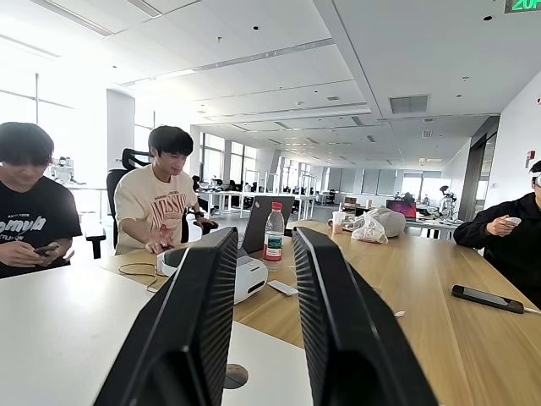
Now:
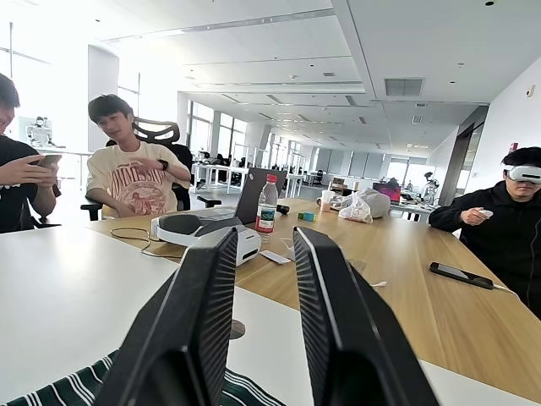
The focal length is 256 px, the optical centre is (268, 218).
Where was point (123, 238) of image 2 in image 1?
[130, 275]
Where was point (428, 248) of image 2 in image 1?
[449, 268]
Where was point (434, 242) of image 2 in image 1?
[456, 261]
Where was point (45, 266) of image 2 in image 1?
[51, 308]
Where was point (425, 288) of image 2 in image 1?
[448, 316]
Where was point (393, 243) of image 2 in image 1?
[411, 264]
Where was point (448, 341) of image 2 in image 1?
[475, 379]
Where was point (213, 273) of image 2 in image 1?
on the gripper
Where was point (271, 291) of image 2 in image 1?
[278, 328]
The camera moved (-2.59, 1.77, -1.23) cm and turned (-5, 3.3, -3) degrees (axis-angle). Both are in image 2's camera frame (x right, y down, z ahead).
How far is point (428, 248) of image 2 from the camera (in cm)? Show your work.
Same point in image 1: (449, 268)
Lens distortion: small
With the camera's turn undone = (449, 268) rotated by (5, -3.3, 3) degrees = (423, 252)
Disparity in x = 423 - 428 = -5 px, too small to triangulate
Estimated depth ≈ 101.3 cm
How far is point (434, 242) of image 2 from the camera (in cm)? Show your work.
Same point in image 1: (456, 261)
Lens distortion: small
With the camera's turn undone = (456, 261) rotated by (5, -3.3, 3) degrees = (430, 246)
Disparity in x = 430 - 434 = -4 px, too small to triangulate
Estimated depth ≈ 112.9 cm
